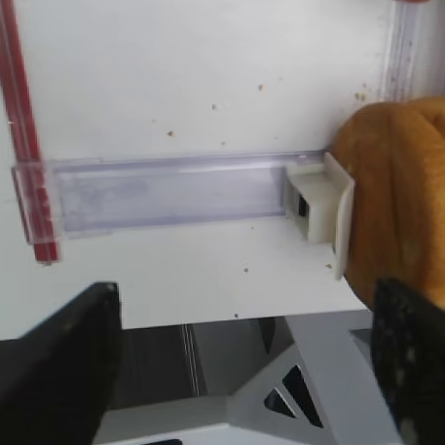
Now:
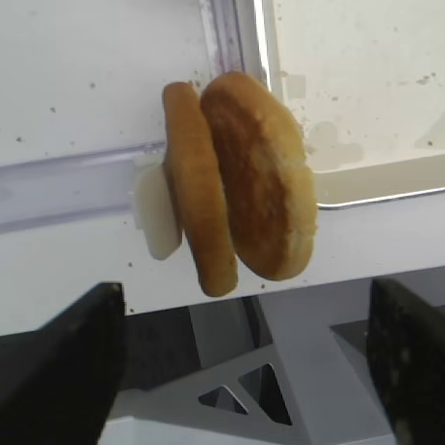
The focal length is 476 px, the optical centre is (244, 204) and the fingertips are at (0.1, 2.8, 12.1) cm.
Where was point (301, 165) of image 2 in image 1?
out of view
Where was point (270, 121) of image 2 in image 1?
out of view
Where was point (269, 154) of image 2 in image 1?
out of view
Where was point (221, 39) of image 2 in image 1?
[400, 56]
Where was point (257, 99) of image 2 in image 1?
out of view
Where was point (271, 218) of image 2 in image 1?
out of view
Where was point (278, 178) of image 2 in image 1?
out of view
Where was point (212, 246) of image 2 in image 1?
out of view
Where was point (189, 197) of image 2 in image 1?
[442, 232]
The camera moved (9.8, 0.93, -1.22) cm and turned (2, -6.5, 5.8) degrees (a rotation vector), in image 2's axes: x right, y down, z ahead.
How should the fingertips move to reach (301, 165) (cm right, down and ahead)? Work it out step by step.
Same point in image 1: out of view, so can't triangulate
Estimated depth: about 16.2 cm
Right of the camera = (x - centre x) * depth / focal length = (301 - 244) * 16.2 / 476 = 1.9 cm
Down from the camera = (y - centre y) * depth / focal length = (165 - 204) * 16.2 / 476 = -1.3 cm
From the fingertips = (right, down, depth) - fingertips = (1.9, -1.3, 16.2) - (0.1, 2.8, 12.1) = (1.8, -4.1, 4.1) cm
Is that point where the fingertips would close? no
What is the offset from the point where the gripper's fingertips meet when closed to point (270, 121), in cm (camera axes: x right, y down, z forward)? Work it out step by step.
Same point in image 1: out of view, so can't triangulate
Estimated depth: about 16.6 cm
Right of the camera = (x - centre x) * depth / focal length = (270 - 244) * 16.6 / 476 = 0.9 cm
Down from the camera = (y - centre y) * depth / focal length = (121 - 204) * 16.6 / 476 = -2.9 cm
From the fingertips = (right, down, depth) - fingertips = (0.9, -2.9, 16.6) - (0.1, 2.8, 12.1) = (0.8, -5.7, 4.5) cm
Is that point where the fingertips would close? no
